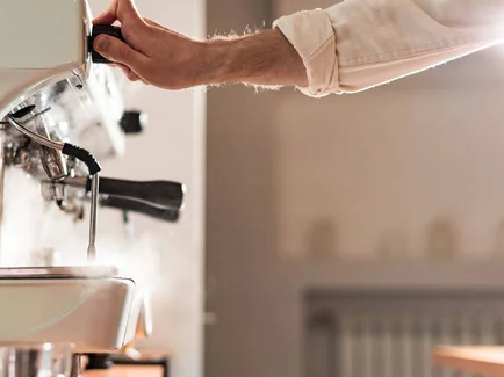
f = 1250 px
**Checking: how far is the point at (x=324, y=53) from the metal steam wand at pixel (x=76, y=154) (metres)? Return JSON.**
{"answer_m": 0.38}

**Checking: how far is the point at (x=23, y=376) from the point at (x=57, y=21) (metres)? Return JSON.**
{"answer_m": 0.48}

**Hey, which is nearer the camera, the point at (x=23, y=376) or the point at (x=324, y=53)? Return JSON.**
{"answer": "point at (x=23, y=376)"}

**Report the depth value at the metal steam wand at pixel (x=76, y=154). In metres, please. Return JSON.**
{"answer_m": 1.60}

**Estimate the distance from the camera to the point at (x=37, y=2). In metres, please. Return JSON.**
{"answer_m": 1.58}

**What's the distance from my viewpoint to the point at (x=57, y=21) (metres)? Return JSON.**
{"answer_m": 1.57}

